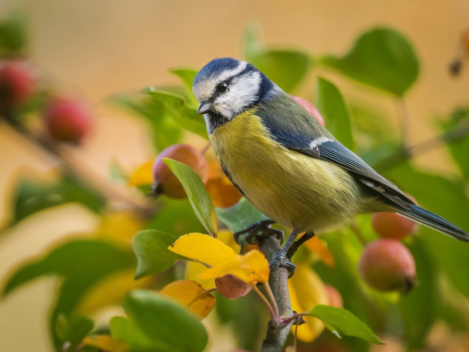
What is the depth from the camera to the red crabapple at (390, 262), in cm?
217.5
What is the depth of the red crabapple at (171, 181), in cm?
216.2
